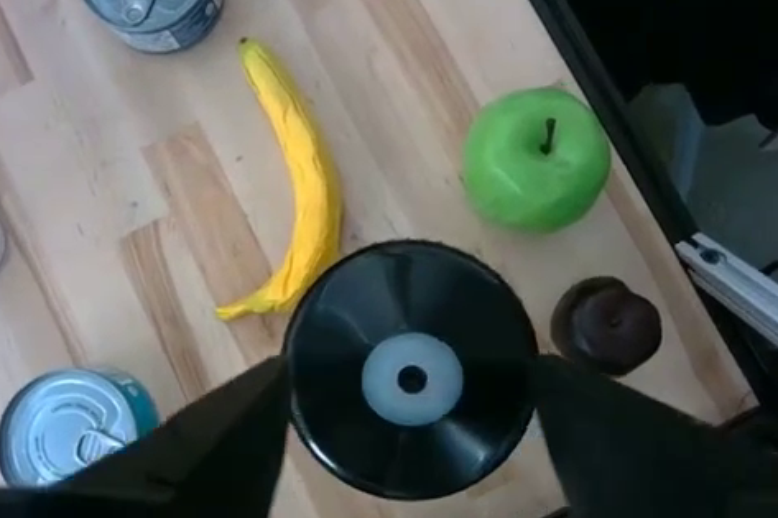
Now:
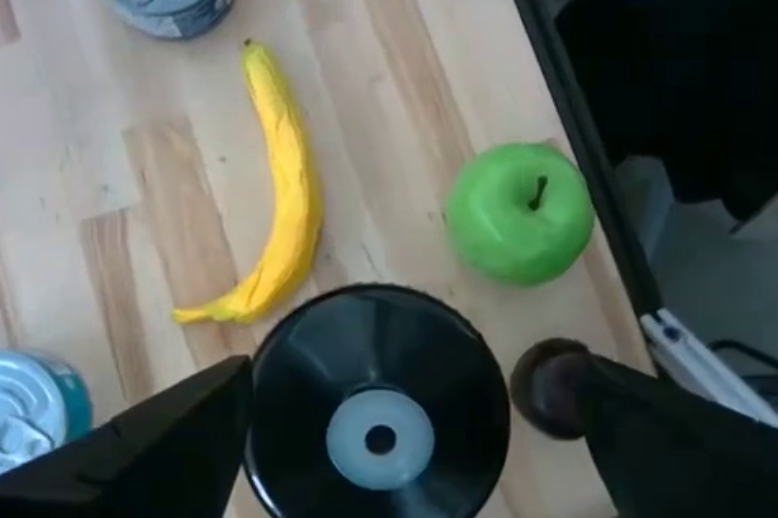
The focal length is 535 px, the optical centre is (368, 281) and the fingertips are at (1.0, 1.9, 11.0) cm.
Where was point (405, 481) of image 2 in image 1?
[442, 413]
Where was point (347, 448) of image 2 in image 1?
[383, 391]
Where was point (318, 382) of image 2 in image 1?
[350, 337]
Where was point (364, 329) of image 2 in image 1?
[387, 283]
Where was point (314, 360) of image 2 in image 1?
[344, 317]
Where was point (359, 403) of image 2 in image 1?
[388, 349]
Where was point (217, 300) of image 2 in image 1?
[255, 293]
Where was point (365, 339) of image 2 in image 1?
[390, 292]
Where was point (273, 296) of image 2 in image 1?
[306, 280]
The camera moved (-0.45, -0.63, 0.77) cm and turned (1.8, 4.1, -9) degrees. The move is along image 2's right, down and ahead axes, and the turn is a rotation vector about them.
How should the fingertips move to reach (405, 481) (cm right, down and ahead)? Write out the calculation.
In image 1: (442, 413)
Lens distortion: small
Corrected for the turn = (442, 413) rotated by (-1.8, -4.1, 9) degrees = (381, 437)
Disparity in y = 437 - 481 = -44 px
Pixels from centre = 437 - 281 = 156 px
Depth = (focal length * move down - pixels from centre * move ahead) / disparity = (535 * (-0.63) - 156 * 0.77) / (-44) = (-337.05 - 120.12) / (-44) = -457.17 / (-44) = 10.4 cm
Right of the camera = (x - centre x) * depth / focal length = (405 - 368) * 10.4 / 535 = 0.7 cm
Down from the camera = (y - centre y) * depth / focal length = (481 - 281) * 10.4 / 535 = 3.9 cm
From the fingertips = (right, down, depth) - fingertips = (0.7, 3.9, 10.4) - (1.0, 1.9, 11.0) = (-0.3, 2.0, -0.6) cm
Between the fingers? maybe
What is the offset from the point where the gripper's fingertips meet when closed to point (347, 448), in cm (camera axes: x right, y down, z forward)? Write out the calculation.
In image 1: (383, 391)
Lens distortion: small
Corrected for the turn = (383, 391) rotated by (-1.8, -4.1, 9) degrees = (326, 407)
Disparity in y = 407 - 448 = -41 px
Pixels from centre = 407 - 281 = 126 px
Depth = (focal length * move down - pixels from centre * move ahead) / disparity = (535 * (-0.63) - 126 * 0.77) / (-41) = (-337.05 - 97.02) / (-41) = -434.07 / (-41) = 10.6 cm
Right of the camera = (x - centre x) * depth / focal length = (347 - 368) * 10.6 / 535 = -0.4 cm
Down from the camera = (y - centre y) * depth / focal length = (448 - 281) * 10.6 / 535 = 3.3 cm
From the fingertips = (right, down, depth) - fingertips = (-0.4, 3.3, 10.6) - (1.0, 1.9, 11.0) = (-1.4, 1.4, -0.4) cm
Between the fingers? maybe
